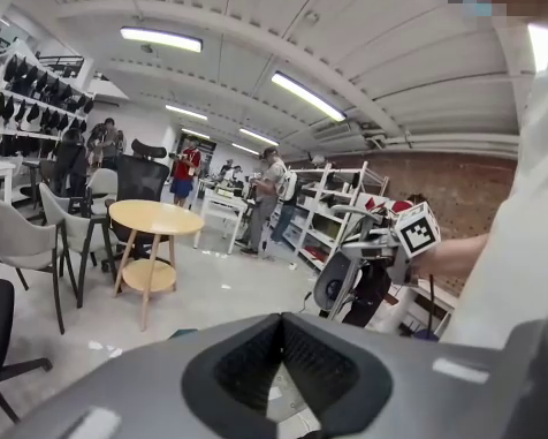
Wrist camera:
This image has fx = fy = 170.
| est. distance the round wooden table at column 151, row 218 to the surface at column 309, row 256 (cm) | 275 |
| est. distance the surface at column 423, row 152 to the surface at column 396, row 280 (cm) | 298 |
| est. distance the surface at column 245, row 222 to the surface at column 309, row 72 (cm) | 340 |
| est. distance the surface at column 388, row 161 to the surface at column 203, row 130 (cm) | 491 |
